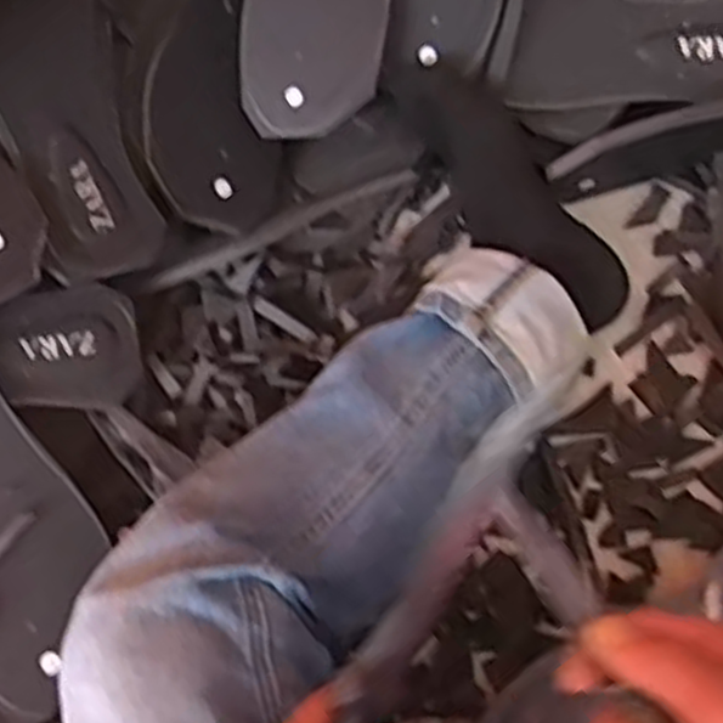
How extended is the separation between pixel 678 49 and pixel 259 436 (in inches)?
15.72

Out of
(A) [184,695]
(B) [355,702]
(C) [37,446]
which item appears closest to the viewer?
(B) [355,702]

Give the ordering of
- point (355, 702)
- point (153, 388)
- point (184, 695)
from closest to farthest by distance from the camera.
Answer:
point (355, 702)
point (184, 695)
point (153, 388)

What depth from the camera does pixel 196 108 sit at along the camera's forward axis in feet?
2.149

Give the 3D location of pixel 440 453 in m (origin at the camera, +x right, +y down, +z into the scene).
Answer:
(0.044, 0.053, 0.561)

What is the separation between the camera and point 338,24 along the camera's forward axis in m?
0.647

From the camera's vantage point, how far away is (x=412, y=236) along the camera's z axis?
2.305 ft

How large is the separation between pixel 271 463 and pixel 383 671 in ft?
0.549

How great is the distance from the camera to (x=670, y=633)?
376 mm

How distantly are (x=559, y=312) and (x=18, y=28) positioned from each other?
39.9cm

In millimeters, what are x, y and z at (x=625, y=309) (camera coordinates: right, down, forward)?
(186, -38, 705)

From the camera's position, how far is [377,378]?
57.6cm

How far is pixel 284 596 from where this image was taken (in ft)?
1.549

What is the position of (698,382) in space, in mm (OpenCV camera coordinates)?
(232, 14, 695)

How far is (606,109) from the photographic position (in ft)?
2.281

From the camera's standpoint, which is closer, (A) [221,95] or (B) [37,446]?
(B) [37,446]

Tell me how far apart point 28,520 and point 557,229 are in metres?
0.395

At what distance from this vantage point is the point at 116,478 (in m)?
0.603

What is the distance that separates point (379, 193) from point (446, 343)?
0.148m

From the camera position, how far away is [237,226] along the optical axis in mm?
652

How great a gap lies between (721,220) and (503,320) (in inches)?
8.03

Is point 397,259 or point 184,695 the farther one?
point 397,259

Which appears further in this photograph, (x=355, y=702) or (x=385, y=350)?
(x=385, y=350)
